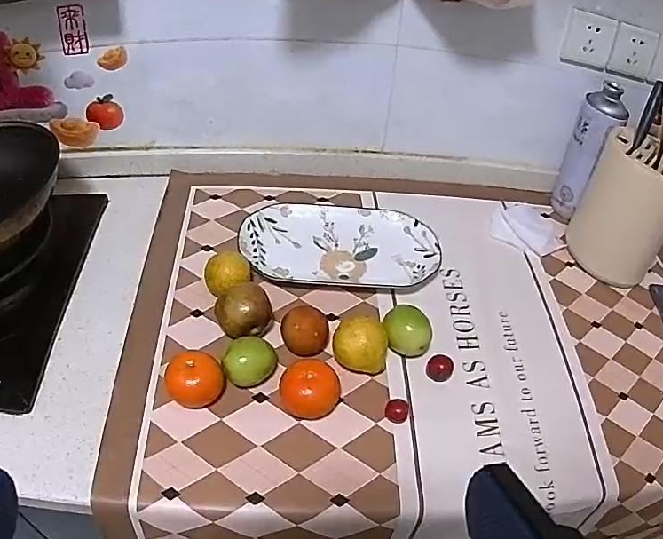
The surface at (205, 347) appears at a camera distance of 62.3 cm.
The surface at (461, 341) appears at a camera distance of 67.1 cm.
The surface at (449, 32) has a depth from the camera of 74.1 cm.
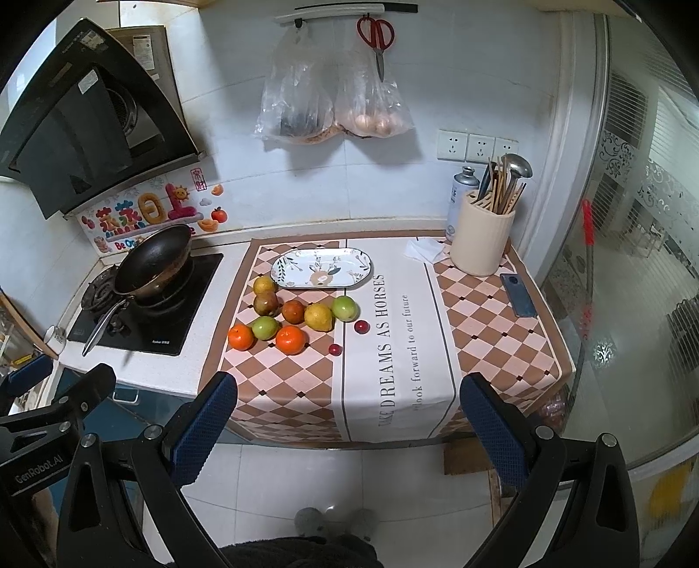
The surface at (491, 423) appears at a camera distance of 8.1 cm.
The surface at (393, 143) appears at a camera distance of 65.7 cm.
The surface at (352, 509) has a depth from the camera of 91.0 cm.
